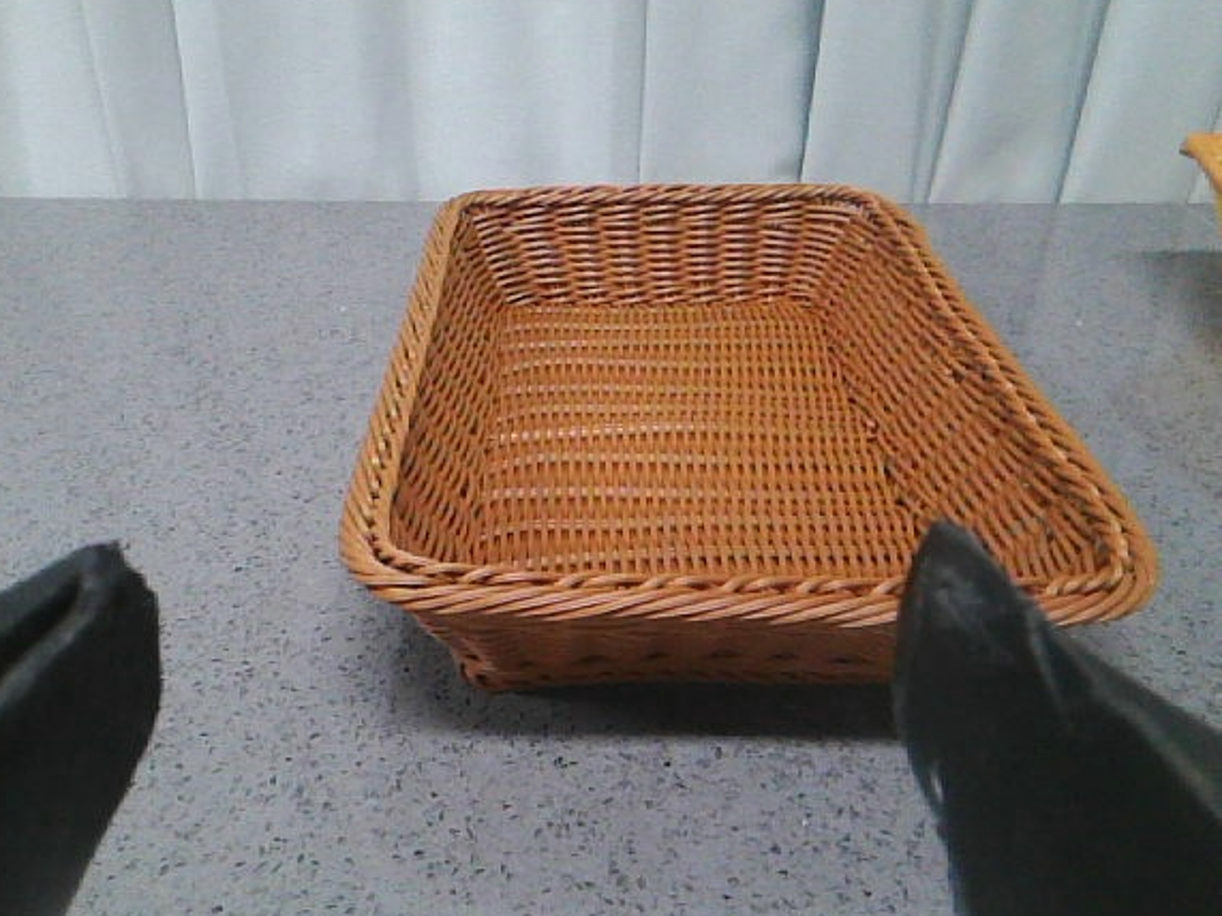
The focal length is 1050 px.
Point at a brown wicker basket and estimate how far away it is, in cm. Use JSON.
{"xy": [679, 416], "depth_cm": 47.7}
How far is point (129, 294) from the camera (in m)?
0.62
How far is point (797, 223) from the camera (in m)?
0.57
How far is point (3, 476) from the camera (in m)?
0.45
